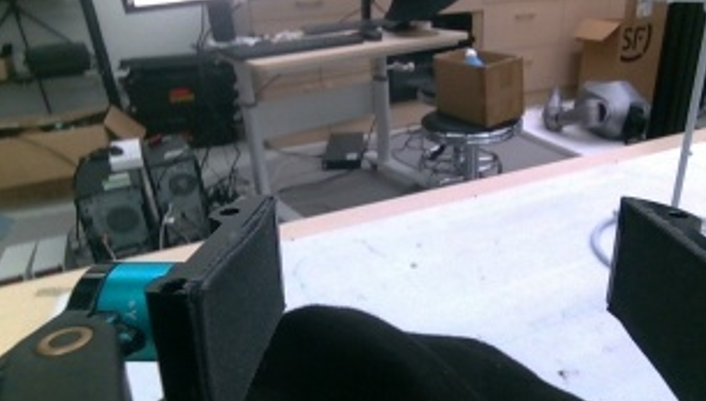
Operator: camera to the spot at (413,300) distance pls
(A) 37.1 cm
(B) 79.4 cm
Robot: A
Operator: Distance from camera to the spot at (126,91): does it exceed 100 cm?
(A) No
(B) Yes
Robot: B
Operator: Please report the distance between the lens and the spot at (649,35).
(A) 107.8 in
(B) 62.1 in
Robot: A
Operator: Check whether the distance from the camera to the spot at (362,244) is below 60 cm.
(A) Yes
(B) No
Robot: A
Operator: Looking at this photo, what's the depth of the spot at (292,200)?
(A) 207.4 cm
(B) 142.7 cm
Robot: A
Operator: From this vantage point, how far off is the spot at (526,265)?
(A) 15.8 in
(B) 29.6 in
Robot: A
